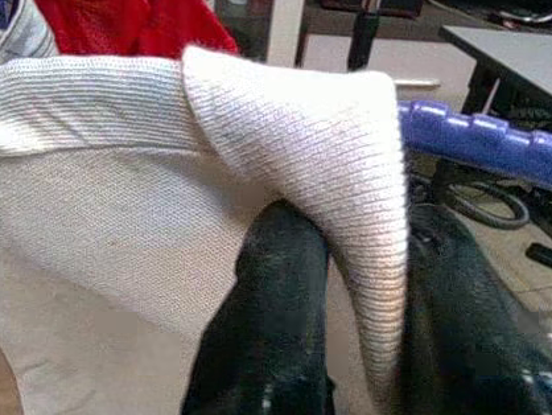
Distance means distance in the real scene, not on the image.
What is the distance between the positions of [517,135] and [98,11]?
1.665 feet

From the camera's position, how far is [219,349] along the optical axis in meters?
0.064

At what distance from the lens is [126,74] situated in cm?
9.0

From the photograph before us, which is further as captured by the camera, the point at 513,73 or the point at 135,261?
the point at 513,73

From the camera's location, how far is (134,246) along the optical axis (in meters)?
0.115

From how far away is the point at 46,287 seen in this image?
0.135 meters

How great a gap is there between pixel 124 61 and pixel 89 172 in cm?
2.6

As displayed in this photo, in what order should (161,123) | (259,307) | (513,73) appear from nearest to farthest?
(259,307), (161,123), (513,73)

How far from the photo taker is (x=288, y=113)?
74mm

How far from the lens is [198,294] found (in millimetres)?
119

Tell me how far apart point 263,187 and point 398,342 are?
1.26 inches

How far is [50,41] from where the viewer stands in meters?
0.403

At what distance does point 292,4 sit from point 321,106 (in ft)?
2.974

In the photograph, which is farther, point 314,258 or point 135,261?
point 135,261

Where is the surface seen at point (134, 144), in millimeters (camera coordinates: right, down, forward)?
(-25, -11, 98)

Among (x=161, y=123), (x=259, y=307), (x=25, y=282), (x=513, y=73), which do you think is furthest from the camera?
(x=513, y=73)

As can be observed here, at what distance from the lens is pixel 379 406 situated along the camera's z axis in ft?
0.245

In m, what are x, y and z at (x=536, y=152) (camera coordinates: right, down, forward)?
(0.036, -0.008, 0.072)

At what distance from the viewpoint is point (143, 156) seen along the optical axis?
0.099m

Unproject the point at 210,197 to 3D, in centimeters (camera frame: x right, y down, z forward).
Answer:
(-1.2, -0.2, 10.0)

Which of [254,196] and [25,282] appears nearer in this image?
[254,196]

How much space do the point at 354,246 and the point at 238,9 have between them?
3.366ft
